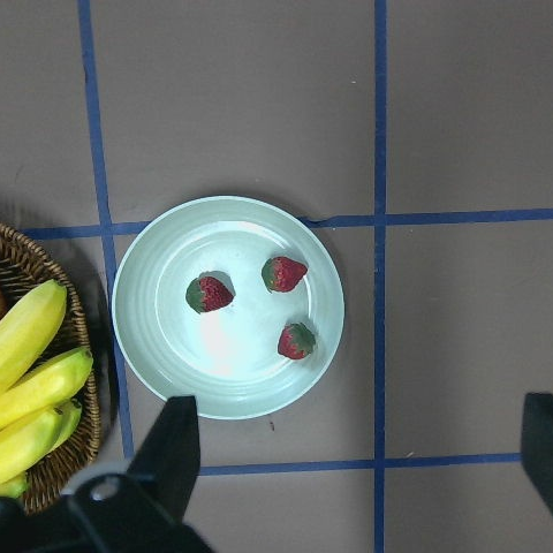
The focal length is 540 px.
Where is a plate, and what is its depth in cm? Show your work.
Location: (217, 356)
Endpoints: (122, 259), (335, 353)
Size in pixels = √((335 − 122)² + (353 − 259)²) = 233 px
Physical size ≈ 19.6 cm
Depth = focal length × physical size ÷ size in pixels = 540 × 19.6 ÷ 233 = 45.4 cm
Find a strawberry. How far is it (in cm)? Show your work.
Location: (283, 273)
Endpoints: (266, 261), (296, 285)
Size in pixels = √((296 − 266)² + (285 − 261)²) = 38 px
Physical size ≈ 3.2 cm
Depth = focal length × physical size ÷ size in pixels = 540 × 3.2 ÷ 38 = 45.5 cm
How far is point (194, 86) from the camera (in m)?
0.44
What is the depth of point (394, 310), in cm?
48.7
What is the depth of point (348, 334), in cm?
49.1
